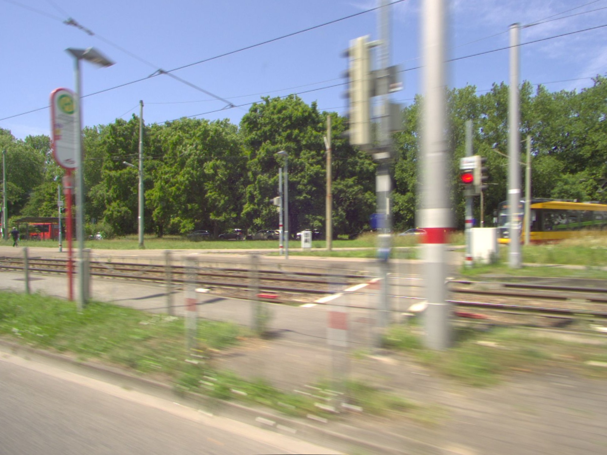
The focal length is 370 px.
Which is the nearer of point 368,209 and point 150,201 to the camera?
point 368,209

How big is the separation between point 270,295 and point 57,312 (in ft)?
13.0

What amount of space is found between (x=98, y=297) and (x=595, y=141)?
219ft

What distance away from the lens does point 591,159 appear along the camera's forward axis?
61.9 metres

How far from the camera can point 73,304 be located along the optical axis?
569 cm

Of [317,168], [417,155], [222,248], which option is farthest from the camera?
[417,155]

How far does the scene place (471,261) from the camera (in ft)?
37.6

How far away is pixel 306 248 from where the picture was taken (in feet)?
66.9

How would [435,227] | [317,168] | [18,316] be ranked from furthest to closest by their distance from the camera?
[317,168] > [18,316] > [435,227]

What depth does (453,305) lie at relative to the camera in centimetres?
722

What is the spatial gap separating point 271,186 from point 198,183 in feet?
29.5

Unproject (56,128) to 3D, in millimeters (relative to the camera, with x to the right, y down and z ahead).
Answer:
(-4350, -1673, 6533)

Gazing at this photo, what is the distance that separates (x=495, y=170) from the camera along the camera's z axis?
57268mm

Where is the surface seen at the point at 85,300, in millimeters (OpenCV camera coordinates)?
(-3410, 1105, 5763)

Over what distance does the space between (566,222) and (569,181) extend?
110 ft

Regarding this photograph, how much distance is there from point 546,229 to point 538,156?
39.0 metres

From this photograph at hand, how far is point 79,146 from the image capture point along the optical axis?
18.8 ft

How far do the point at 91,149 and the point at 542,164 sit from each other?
79262mm

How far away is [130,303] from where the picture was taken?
6.33 metres

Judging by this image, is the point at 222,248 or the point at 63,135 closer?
the point at 63,135

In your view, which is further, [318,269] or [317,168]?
[317,168]

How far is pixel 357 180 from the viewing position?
141 ft

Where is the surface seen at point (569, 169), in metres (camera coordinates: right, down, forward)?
(43.57, -9.06, 61.81)
